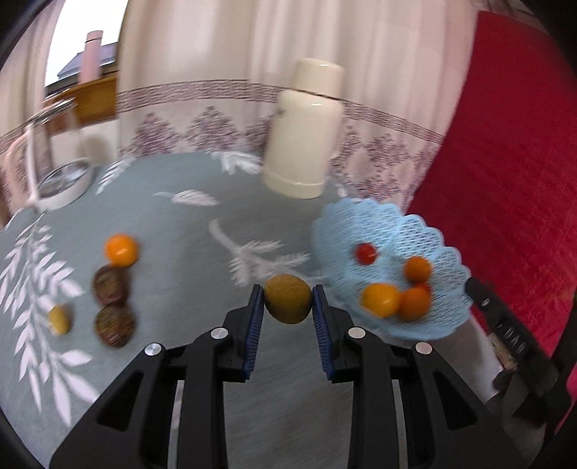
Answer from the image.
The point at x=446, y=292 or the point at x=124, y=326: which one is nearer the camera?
The point at x=124, y=326.
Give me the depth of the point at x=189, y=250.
24.0 cm.
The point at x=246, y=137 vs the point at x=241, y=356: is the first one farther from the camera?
Yes.
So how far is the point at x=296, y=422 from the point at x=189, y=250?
20.7 cm.
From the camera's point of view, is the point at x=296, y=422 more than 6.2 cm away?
Yes.
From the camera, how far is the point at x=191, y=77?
38.8 cm.
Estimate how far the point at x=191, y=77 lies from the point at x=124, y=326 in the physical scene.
52.2 cm.
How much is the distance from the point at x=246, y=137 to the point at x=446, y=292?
54.1 cm.
